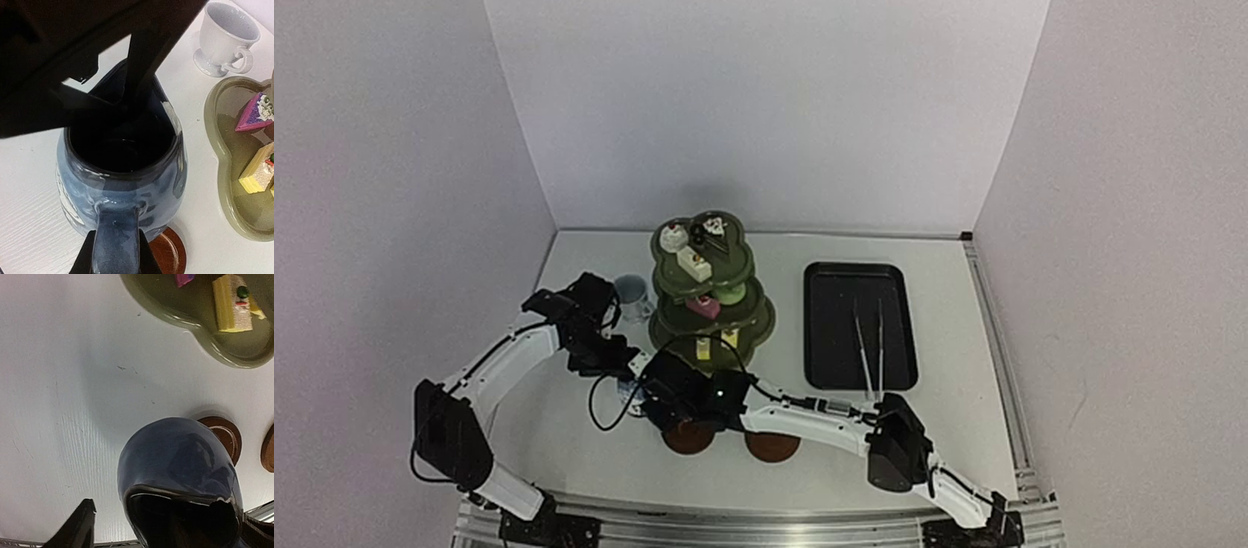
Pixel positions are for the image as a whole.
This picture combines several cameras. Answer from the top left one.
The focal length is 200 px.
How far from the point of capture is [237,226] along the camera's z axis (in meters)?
0.206

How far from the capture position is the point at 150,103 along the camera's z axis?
0.102 meters

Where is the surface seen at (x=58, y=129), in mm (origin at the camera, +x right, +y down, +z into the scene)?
(-101, -10, 238)

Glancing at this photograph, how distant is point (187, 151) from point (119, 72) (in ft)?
0.566

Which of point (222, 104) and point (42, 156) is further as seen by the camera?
point (222, 104)

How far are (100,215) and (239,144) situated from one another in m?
0.242

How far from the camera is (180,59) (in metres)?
0.298

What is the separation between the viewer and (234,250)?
205mm

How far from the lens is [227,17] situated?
9.47 inches

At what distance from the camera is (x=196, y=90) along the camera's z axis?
0.279m

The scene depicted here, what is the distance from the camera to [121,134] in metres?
0.132

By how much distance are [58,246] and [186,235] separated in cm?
15.2

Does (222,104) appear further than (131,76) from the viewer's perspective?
Yes

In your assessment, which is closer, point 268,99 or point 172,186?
point 172,186

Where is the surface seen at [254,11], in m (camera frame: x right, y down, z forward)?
(0.322, -0.327, 0.385)

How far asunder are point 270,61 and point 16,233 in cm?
53.2

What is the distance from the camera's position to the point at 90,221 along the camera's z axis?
0.081 metres
